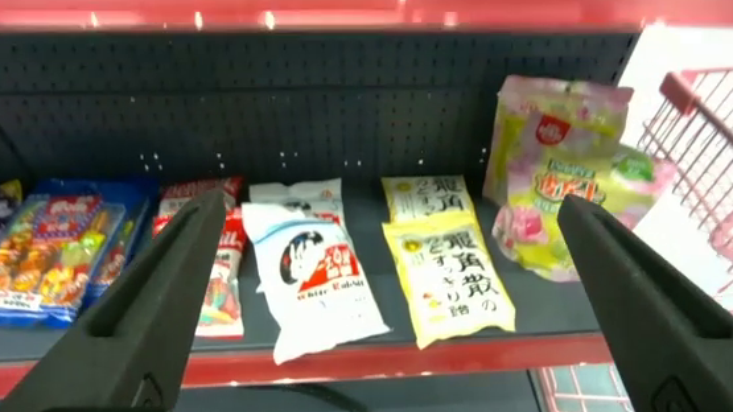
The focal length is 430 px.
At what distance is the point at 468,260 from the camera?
48.5 centimetres

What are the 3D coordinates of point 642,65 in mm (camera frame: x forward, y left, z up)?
(511, -318, 162)

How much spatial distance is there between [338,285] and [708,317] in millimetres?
370

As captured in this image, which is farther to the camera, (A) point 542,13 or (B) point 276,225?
(B) point 276,225

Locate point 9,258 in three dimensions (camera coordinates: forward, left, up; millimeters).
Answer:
(475, 392, -57)

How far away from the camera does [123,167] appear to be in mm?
574

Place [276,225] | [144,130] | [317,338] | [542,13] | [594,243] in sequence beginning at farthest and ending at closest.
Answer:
[144,130]
[276,225]
[317,338]
[542,13]
[594,243]

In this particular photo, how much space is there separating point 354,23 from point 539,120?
0.314 m

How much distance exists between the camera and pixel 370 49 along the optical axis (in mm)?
482

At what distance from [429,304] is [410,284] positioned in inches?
1.24

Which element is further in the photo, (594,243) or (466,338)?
(466,338)

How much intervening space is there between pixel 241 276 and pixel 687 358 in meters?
0.455

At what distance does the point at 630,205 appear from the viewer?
0.423 metres

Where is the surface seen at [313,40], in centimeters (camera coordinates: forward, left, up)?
(47.4, 5.6, 17.6)

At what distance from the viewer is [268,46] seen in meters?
0.475

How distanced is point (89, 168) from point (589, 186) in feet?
1.970

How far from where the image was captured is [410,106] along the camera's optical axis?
1.750 feet

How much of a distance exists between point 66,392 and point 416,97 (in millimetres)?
497

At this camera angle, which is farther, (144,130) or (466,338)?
(144,130)

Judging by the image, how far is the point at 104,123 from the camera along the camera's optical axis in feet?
1.736

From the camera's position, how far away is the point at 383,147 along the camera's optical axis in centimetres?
57.1

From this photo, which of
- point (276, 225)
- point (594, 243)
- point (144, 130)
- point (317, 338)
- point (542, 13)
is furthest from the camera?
point (144, 130)

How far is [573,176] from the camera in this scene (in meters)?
0.435
